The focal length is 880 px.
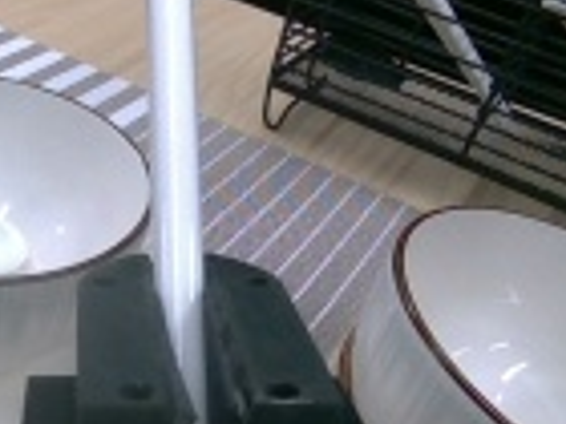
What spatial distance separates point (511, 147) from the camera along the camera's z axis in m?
0.526

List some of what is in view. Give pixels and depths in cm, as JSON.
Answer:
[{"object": "chopstick", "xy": [167, 94], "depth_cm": 10.9}]

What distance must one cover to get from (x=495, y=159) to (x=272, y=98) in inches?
4.94

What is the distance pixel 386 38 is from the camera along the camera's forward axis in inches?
20.34

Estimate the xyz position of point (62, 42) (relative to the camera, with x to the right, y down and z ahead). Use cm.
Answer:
(-13.2, -10.2, 51.6)

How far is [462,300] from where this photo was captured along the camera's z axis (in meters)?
0.274

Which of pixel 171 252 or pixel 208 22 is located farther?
pixel 208 22

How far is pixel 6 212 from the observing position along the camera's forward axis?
30.0 centimetres

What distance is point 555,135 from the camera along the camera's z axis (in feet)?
1.742

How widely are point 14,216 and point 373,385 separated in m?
0.148

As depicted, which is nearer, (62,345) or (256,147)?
(62,345)

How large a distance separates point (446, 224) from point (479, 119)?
0.204 m

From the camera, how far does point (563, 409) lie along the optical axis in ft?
0.892

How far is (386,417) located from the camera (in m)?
0.213

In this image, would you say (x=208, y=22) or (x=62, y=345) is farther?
(x=208, y=22)

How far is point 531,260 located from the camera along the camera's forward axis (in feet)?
0.920

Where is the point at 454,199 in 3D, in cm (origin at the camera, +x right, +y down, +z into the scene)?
(8.4, -0.5, 47.9)

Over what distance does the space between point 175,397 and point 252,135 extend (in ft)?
1.330
